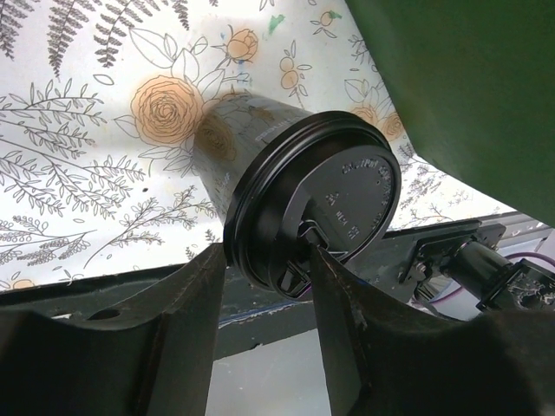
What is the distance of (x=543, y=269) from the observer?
0.39 m

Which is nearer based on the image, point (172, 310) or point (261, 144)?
point (172, 310)

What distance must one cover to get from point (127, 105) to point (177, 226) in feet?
0.29

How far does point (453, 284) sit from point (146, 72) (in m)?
0.54

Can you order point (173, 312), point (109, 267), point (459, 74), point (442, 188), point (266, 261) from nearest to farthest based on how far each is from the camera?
point (173, 312) → point (266, 261) → point (459, 74) → point (109, 267) → point (442, 188)

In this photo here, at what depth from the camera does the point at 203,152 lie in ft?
0.63

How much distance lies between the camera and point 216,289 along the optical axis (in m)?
0.12

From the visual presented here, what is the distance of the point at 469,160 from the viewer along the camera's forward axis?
238 millimetres

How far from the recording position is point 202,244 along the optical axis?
255 millimetres

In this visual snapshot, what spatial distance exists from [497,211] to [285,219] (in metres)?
0.46

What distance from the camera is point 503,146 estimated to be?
0.19 metres

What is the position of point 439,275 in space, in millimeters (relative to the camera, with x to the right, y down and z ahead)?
(240, 91, 481)

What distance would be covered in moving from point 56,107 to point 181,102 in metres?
0.06

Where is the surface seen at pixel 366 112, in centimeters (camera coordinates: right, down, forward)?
(7.4, -7.7, 26.3)

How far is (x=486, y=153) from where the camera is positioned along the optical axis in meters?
0.21

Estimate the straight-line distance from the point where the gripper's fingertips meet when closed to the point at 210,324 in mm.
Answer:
50

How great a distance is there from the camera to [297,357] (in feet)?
1.38

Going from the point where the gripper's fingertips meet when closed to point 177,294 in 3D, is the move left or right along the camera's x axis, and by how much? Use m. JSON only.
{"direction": "left", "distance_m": 0.023}

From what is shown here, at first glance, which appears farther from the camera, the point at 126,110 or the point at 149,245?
the point at 149,245

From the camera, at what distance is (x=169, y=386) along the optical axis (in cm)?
6.6

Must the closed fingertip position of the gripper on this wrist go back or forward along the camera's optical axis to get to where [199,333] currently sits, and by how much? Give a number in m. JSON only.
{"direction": "back", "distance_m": 0.062}

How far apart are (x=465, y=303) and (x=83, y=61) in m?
0.68

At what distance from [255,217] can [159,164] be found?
0.335 feet

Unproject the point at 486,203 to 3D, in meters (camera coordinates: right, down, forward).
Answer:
(0.286, -0.010, 0.445)

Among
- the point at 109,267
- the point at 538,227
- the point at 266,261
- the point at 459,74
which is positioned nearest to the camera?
the point at 266,261

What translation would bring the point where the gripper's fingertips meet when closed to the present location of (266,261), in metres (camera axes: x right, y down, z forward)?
(0.000, 0.002, -0.015)

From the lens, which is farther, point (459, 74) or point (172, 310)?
point (459, 74)
